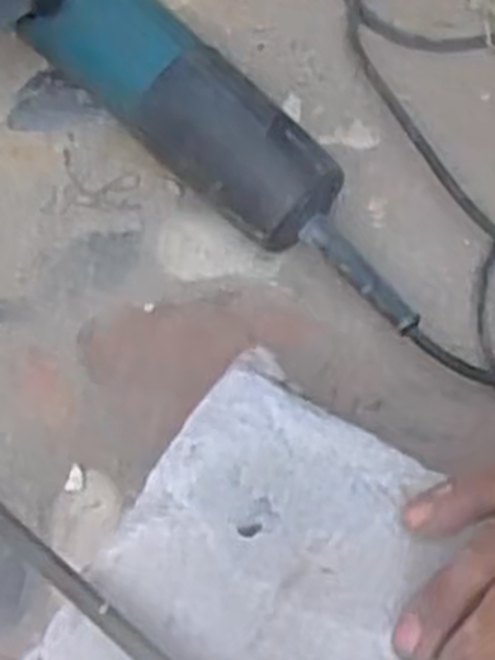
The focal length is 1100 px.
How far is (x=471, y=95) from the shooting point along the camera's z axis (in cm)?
59.8

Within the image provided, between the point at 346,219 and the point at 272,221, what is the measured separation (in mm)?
66

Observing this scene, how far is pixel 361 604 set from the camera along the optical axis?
415 mm

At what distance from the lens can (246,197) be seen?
536 millimetres

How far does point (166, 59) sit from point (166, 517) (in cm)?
23.5

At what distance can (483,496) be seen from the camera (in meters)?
0.413

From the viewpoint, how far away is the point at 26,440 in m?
0.551

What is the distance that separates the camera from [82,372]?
560 mm

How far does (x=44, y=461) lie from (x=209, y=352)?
9.4 cm

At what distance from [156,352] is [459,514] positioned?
20.1 centimetres

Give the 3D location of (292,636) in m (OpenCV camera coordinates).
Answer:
(0.016, 0.107, 0.412)

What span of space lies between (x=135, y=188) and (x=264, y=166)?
0.093 m

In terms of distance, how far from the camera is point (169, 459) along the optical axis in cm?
43.5

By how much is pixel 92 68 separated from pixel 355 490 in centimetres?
25.6

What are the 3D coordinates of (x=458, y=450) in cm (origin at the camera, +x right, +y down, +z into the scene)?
(10.0, 5.6, 53.5)

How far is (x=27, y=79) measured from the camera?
2.036 ft

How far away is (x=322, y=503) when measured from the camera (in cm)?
42.7

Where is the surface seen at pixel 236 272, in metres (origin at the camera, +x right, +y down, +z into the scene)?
(-0.006, -0.030, 0.575)
